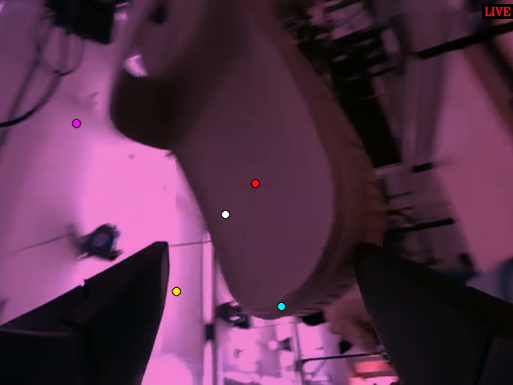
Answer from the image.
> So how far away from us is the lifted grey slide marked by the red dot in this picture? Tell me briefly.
Close to 14.8 centimetres.
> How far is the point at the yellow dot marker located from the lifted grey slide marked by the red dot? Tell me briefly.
Somewhere around 323.2 centimetres.
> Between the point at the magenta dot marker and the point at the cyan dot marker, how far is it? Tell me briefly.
Estimated: 275.7 centimetres.
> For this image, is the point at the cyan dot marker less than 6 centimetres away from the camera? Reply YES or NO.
NO
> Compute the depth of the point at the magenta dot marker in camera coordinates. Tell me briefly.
About 246.8 centimetres from the camera.
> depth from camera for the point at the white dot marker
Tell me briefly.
16.1 centimetres or so.
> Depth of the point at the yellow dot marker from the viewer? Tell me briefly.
The camera is 315.4 centimetres from the point at the yellow dot marker.
